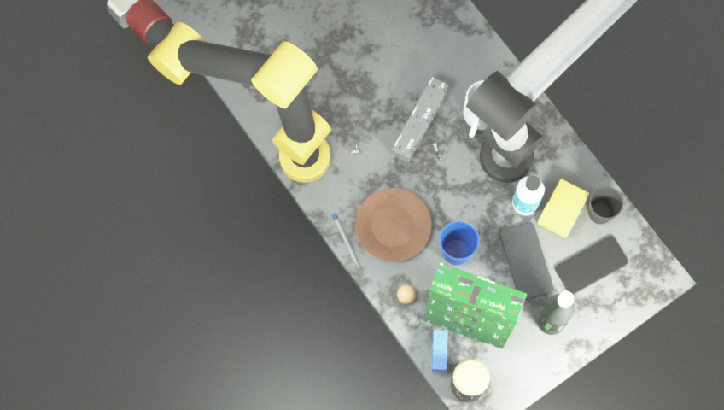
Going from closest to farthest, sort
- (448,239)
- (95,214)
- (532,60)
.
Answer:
(532,60)
(448,239)
(95,214)

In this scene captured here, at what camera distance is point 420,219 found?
3.010 meters

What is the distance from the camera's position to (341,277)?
153.38 inches

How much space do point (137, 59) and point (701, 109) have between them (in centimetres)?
163.9

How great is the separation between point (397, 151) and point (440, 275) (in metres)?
0.437

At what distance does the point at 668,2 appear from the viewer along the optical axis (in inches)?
161.92

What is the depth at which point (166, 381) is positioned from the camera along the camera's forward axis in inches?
150.39

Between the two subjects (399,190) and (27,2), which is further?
(27,2)

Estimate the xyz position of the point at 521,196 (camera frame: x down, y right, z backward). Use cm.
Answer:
(-1.7, 33.3, -292.1)

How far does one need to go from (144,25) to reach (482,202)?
81.8 centimetres

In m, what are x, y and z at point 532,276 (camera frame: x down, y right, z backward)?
(0.152, 0.363, -2.977)

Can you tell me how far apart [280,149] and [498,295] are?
578 mm

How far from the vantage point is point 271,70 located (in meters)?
2.566

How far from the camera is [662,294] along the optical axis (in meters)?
2.974

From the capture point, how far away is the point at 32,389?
381.6cm

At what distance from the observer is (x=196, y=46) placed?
271.3cm

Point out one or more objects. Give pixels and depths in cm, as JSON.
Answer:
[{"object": "box", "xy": [473, 306], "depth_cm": 265.8}, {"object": "ball", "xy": [406, 294], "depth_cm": 293.7}]

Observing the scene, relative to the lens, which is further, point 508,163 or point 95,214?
point 95,214
